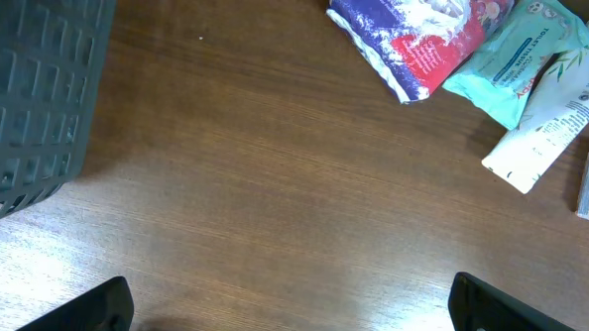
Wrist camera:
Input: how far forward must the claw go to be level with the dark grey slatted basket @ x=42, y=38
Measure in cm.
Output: 17.9 cm
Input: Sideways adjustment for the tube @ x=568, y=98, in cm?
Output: Right by 27.4 cm
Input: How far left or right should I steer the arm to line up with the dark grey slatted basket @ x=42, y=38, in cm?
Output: Left by 18.1 cm
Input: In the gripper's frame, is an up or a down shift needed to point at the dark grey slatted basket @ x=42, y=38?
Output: Up
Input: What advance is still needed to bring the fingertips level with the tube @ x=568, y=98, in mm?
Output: 250 mm
